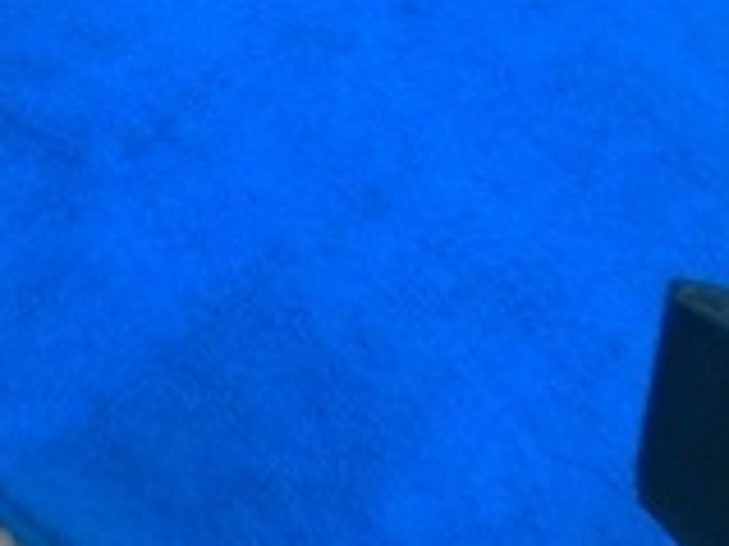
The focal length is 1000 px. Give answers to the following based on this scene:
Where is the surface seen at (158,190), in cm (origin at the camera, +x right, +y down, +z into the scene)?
(-3.9, -1.6, 18.8)

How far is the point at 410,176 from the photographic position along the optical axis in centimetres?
20.7

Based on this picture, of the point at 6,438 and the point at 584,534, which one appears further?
the point at 584,534

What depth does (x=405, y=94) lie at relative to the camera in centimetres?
21.8

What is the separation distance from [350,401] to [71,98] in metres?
0.081

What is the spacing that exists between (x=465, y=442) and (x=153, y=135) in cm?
8.2

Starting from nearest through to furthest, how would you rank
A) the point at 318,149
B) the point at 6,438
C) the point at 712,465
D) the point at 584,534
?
the point at 712,465 → the point at 6,438 → the point at 584,534 → the point at 318,149

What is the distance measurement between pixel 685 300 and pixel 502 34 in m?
0.147

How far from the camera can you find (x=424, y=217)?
0.203m

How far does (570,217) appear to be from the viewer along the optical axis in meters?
0.213

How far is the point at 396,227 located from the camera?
0.200 meters

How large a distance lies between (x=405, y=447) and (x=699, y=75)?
0.400ft

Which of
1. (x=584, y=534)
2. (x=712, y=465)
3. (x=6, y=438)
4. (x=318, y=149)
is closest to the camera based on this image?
(x=712, y=465)

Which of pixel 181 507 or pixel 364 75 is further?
pixel 364 75

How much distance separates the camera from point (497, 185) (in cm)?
21.2

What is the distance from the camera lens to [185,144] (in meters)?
0.195

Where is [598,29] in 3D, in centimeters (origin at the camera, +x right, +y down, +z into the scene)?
(5.1, -5.6, 24.6)

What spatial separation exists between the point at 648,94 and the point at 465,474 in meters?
0.106

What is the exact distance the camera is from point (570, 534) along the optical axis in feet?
0.580

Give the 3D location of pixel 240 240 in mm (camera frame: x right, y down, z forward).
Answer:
(-23, -6, 187)

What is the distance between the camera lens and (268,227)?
19.1 cm

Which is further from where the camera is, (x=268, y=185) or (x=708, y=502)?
(x=268, y=185)

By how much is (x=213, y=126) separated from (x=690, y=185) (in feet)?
0.329
